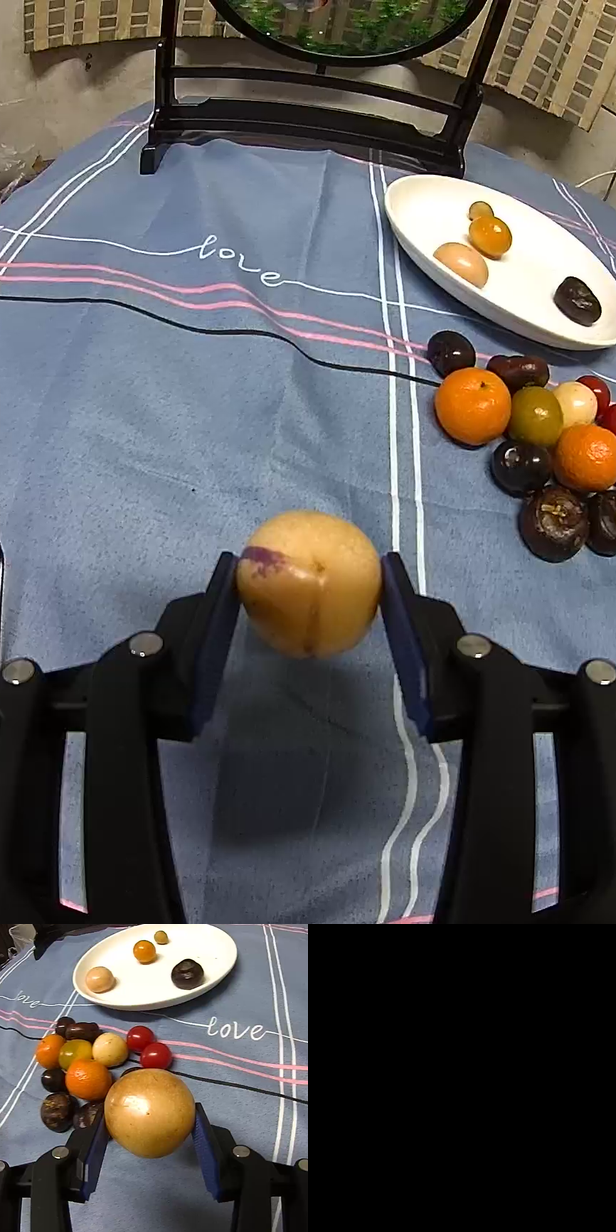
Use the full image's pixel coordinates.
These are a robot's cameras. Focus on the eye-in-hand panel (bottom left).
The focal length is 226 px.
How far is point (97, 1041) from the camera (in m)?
0.234
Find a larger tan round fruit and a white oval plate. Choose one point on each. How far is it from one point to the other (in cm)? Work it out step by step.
Larger tan round fruit: pixel (150, 1113), depth ≈ 9.7 cm
White oval plate: pixel (139, 989), depth ≈ 31.2 cm
Offset in the image plane ≈ 11.7 cm
Depth offset = 31.2 - 9.7 = 21.5 cm
Distance = sqrt(offset in the image plane^2 + depth offset^2) = sqrt(11.7^2 + 21.5^2) = 24.5 cm
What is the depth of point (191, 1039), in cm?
24.4
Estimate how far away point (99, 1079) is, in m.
0.206
